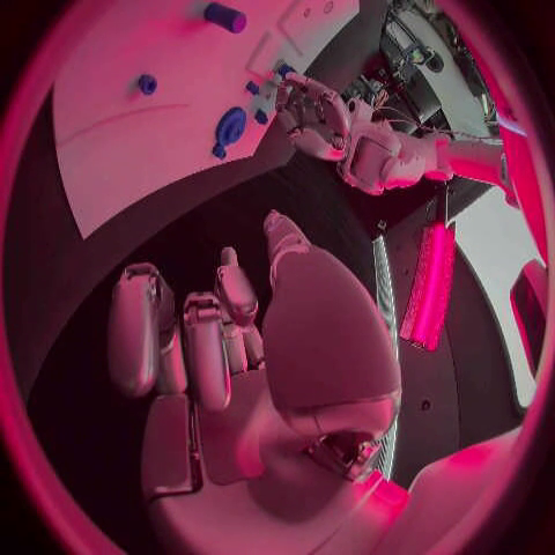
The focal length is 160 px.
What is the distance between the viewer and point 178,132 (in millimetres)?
143

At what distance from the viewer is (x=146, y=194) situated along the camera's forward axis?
0.169 meters

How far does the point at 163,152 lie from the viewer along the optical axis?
0.479ft

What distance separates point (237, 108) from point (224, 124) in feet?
0.103

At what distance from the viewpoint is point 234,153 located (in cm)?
29.6

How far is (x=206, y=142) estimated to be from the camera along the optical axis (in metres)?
0.202

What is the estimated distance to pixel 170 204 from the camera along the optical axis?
0.247 m

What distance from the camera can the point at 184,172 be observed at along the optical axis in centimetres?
21.3

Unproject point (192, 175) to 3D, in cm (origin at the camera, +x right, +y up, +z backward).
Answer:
(-14.7, 15.2, -24.5)

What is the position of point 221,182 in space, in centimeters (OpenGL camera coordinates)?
(-13.1, 19.7, -36.3)

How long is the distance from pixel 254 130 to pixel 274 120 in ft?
0.248

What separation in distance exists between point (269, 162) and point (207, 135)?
40.5cm

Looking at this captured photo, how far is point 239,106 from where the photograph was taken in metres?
0.192

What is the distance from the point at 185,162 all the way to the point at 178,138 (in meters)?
0.048

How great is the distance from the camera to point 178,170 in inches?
7.74

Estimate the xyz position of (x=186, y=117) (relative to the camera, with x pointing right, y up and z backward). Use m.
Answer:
(-0.104, 0.156, -0.135)
